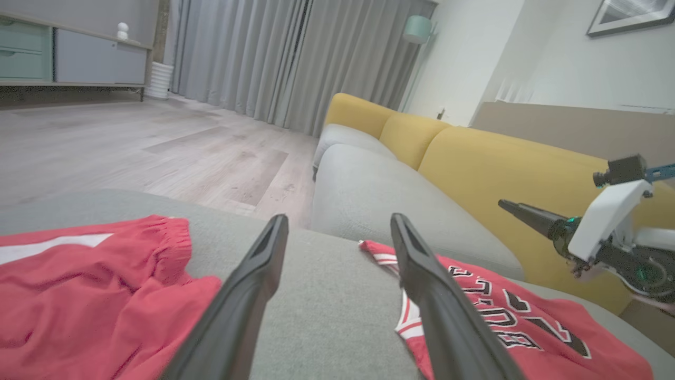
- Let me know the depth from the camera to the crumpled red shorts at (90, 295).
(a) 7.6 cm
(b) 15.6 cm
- b
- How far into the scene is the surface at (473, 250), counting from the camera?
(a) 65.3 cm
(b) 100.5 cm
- a
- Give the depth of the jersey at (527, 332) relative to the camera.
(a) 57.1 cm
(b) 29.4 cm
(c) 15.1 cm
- b
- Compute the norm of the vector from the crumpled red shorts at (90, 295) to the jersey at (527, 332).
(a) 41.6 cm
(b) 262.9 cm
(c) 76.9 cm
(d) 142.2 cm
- a
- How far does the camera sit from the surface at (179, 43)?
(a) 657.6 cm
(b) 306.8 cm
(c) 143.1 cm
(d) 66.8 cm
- b
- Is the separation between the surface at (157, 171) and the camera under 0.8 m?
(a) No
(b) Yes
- a
